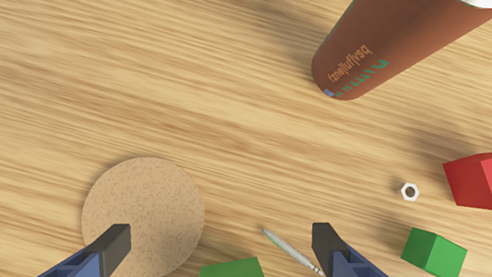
Q1. Sideways adjustment for the plug?
A1. 45 mm to the right

Q2. Sideways adjustment for the can?
A2. 82 mm to the right

Q3. Sideways adjustment for the block @ column 471, row 181?
A3. 178 mm to the right

